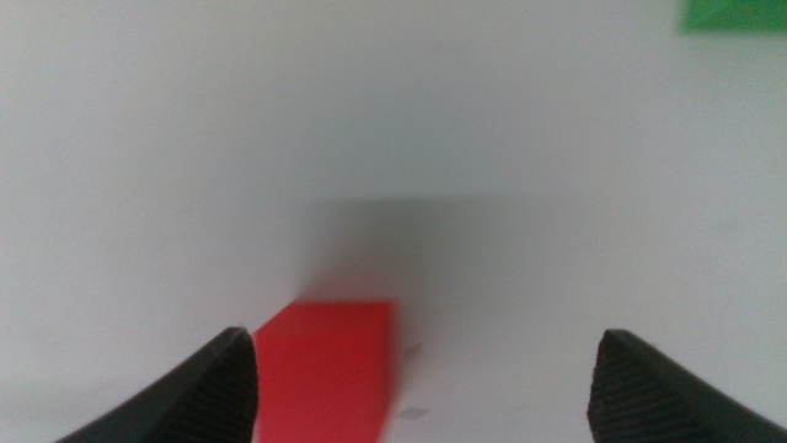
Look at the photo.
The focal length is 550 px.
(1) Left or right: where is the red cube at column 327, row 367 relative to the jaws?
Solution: left
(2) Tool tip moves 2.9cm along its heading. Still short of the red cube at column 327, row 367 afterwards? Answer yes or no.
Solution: yes
